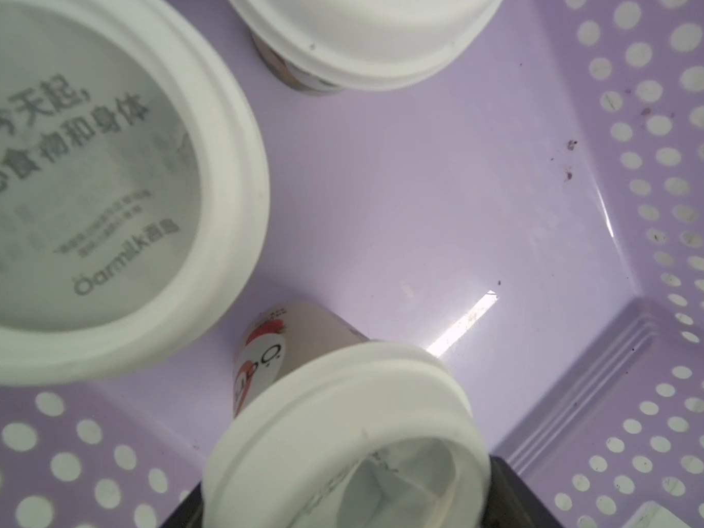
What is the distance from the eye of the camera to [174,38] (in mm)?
56

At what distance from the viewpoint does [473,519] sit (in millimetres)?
82

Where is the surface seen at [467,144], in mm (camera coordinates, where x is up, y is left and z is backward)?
(50, -52, -158)

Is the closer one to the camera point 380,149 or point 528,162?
point 380,149

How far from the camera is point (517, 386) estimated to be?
19.7cm

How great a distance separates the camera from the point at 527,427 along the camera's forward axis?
20.7 cm

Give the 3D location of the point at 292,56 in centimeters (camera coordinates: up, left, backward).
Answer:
(3.8, 1.2, -6.8)

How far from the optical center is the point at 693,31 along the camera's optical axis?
0.119 meters

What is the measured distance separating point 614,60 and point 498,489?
16.0 centimetres

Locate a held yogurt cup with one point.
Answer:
(346,462)

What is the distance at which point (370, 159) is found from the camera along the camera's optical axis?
0.145 metres

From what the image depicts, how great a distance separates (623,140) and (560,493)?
0.187 meters

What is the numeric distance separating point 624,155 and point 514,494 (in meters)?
0.162

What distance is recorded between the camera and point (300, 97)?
0.132m

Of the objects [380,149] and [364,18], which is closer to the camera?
[364,18]

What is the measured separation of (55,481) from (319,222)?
0.371 ft

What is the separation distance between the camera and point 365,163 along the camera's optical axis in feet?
0.475

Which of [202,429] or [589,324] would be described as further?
[589,324]
